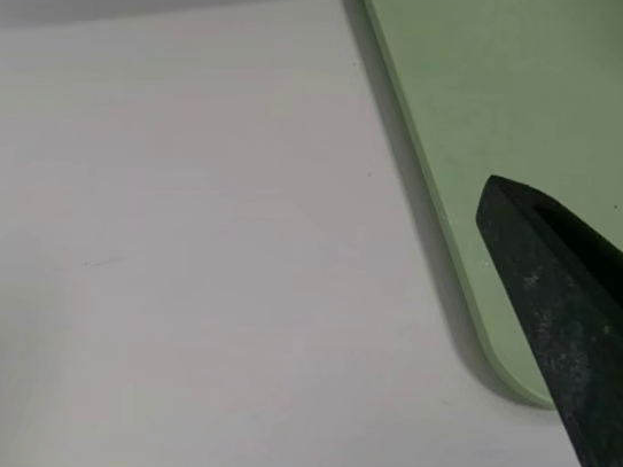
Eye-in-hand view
How far away from the viewer does the spot at pixel x=184, y=155 sit? Use a full sentence.
The camera is separated from the spot at pixel x=184, y=155 by 33.9 cm.
Distance of the spot at pixel x=526, y=232 from camera < 20 cm? (Y/N)
Y
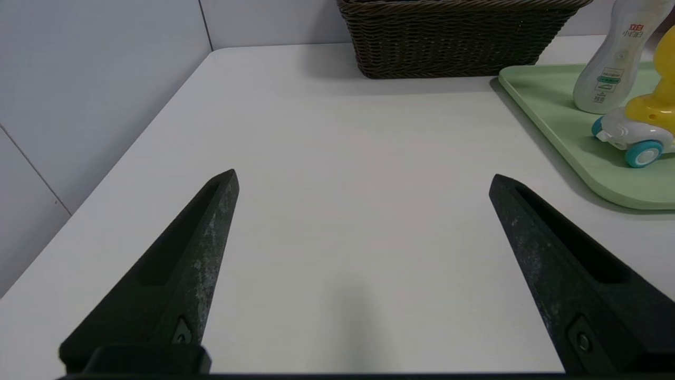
How far away from the viewer does the spot at pixel x=347, y=168 sit? Use a full sentence.
The camera is separated from the spot at pixel x=347, y=168 by 31.6 cm.
Distance of the spot at pixel x=356, y=63 from camera < 84 cm? (Y/N)
Y
